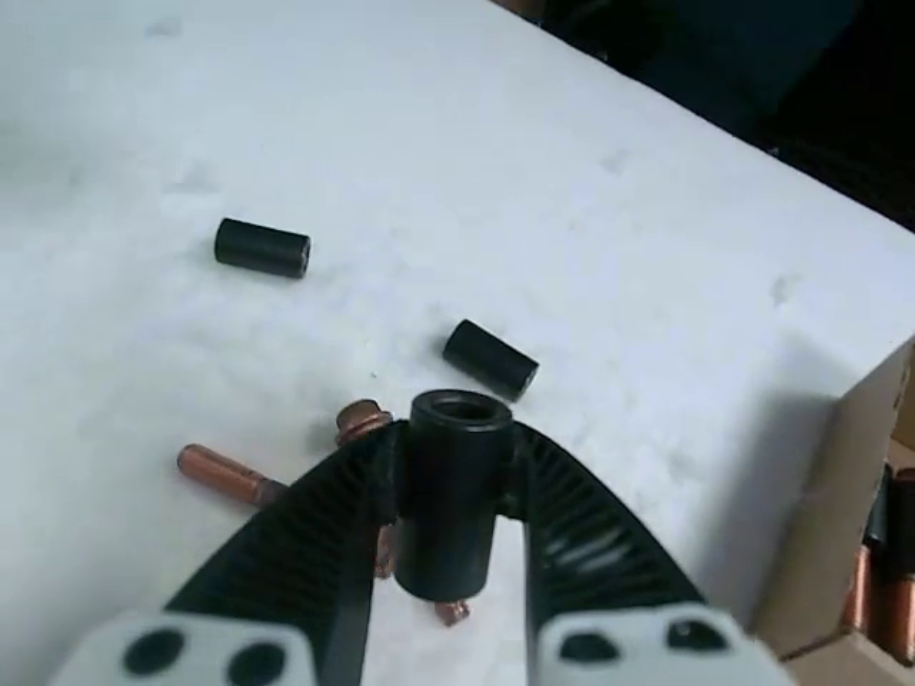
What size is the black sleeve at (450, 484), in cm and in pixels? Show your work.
True size ≈ 4.1 cm
Edge pixels: (423, 599), (472, 392)
Size in the image = √((472 − 423)² + (599 − 392)²) = 213 px
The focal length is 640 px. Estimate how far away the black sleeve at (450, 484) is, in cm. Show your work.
Distance = focal length × true size / size in the image = 640 × 4.1 / 213 = 12.3 cm
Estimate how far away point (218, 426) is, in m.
0.21
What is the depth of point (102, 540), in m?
0.18
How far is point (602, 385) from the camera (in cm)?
26.0
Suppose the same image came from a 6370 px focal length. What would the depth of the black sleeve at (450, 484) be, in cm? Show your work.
Distance = focal length × true size / size in the image = 6370 × 4.1 / 213 = 122.6 cm
